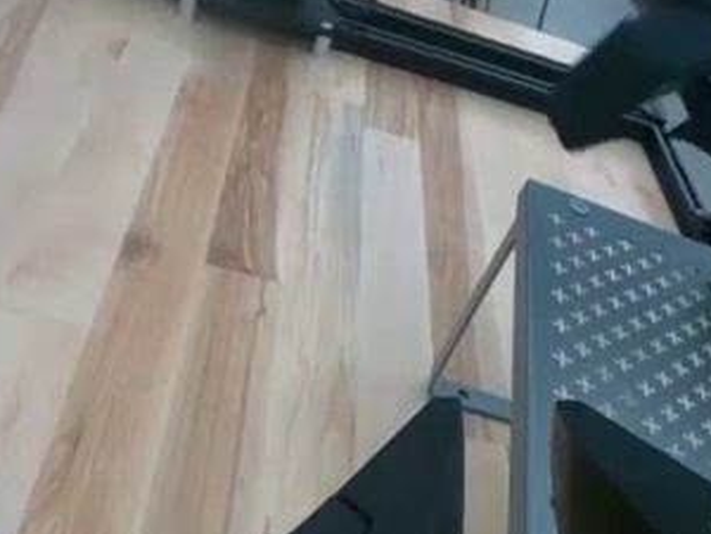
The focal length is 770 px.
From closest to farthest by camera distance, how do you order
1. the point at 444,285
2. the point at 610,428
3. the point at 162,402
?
1. the point at 610,428
2. the point at 162,402
3. the point at 444,285

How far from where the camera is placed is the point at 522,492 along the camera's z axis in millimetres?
209

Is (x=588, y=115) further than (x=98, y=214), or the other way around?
(x=98, y=214)

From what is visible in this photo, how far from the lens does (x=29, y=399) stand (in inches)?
13.54

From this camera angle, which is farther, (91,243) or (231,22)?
(231,22)

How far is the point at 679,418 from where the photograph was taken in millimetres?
245

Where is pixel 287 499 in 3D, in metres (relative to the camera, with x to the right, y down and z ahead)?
(-0.029, 0.103, 0.341)

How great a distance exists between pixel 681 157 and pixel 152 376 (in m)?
0.522

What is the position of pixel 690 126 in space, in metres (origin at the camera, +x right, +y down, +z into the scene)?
(0.140, -0.059, 0.311)

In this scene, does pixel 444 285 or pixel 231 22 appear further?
pixel 231 22

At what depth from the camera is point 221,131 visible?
20.85 inches

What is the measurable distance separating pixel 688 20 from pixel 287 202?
0.917 ft

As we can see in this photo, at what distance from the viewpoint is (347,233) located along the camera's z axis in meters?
0.489

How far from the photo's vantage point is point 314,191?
0.511 meters

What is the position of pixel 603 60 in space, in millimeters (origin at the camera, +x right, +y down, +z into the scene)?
(88, -73, 269)

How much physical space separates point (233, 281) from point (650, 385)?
245 mm

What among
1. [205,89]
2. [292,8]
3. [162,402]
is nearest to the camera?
[162,402]

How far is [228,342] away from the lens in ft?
1.304

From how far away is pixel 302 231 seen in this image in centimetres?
47.9

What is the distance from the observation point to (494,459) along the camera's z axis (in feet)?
1.279

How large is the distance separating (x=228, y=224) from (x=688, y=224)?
37.4 cm

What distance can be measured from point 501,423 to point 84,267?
232 millimetres

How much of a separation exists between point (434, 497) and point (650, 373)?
0.682 ft
